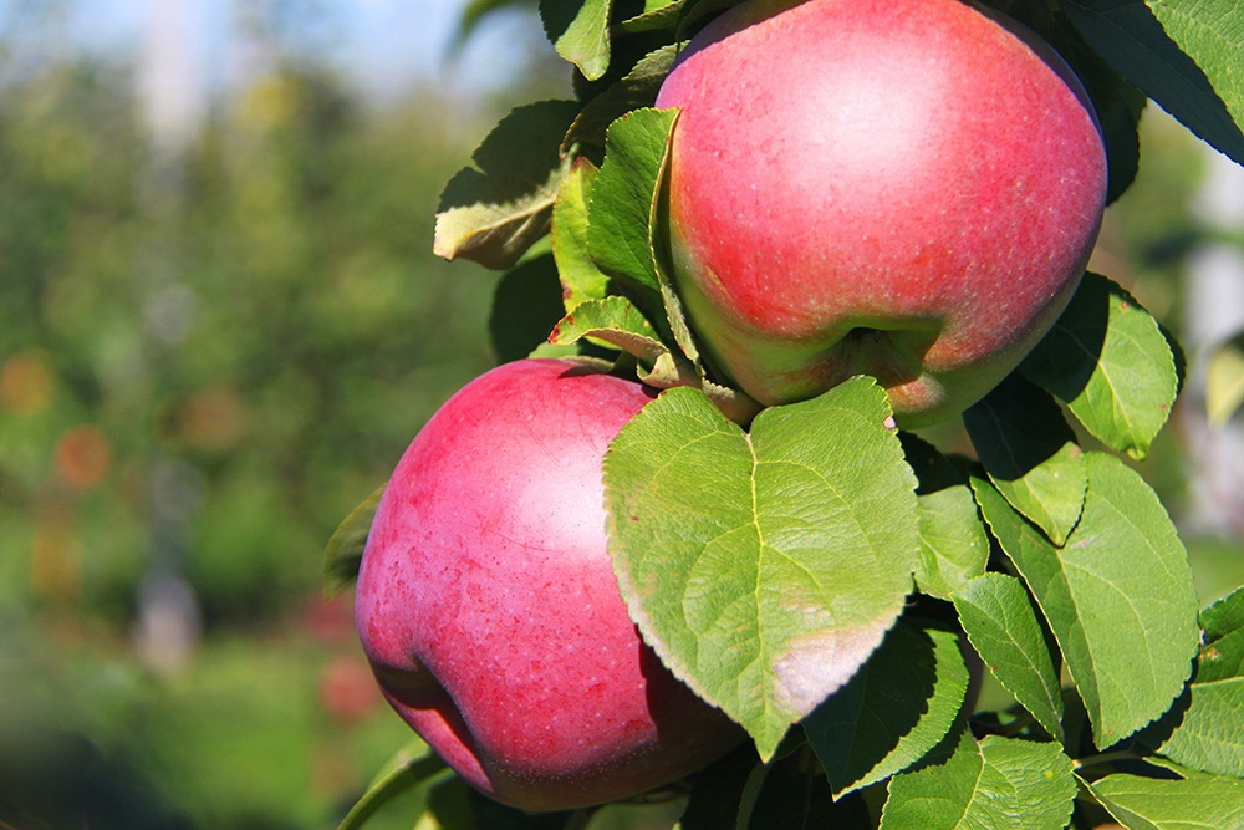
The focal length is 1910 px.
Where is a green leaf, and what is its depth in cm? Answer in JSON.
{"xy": [761, 545], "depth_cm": 31.4}
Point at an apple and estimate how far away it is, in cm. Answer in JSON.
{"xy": [524, 599], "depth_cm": 34.4}
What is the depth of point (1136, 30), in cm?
34.9
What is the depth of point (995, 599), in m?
0.342
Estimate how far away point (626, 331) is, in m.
0.348
